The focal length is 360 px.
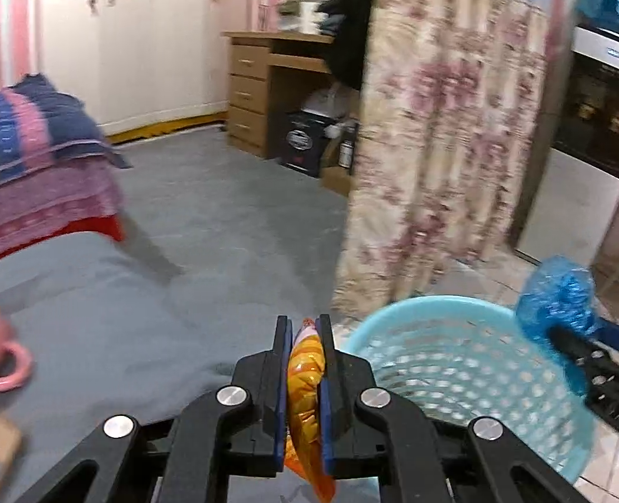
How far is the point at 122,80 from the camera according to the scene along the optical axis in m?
1.993

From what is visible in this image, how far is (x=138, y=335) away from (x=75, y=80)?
2.264 meters

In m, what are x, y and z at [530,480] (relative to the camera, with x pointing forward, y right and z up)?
(0.049, 0.042, -0.044)

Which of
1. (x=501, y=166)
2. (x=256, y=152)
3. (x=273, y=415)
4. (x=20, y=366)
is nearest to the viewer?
(x=273, y=415)

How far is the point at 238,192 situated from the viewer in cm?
169.4

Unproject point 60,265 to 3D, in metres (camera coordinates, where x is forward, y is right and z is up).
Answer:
(0.348, -0.287, -0.018)

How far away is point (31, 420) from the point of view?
7.91 inches

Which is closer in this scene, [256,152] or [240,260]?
[240,260]

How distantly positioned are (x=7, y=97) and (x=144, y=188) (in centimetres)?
89.7

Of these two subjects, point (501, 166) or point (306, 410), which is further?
point (501, 166)

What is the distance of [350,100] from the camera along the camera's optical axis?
1695mm

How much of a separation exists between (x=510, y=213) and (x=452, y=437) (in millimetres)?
1333

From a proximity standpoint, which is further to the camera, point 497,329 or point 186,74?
point 186,74

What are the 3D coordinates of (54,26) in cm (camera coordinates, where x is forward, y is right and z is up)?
(145.6, -153.0, 133.8)

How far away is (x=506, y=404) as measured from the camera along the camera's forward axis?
1.189 ft

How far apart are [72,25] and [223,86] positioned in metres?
1.285

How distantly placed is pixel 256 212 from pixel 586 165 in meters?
1.387

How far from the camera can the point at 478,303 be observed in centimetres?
36.5

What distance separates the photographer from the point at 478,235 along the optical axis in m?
1.173

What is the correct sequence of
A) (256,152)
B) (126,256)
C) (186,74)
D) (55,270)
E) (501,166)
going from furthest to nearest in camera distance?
(186,74), (256,152), (501,166), (126,256), (55,270)

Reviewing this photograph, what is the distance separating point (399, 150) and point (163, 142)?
200.6 centimetres

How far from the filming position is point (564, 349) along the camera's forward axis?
0.195 m

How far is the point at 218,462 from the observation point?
0.192 feet
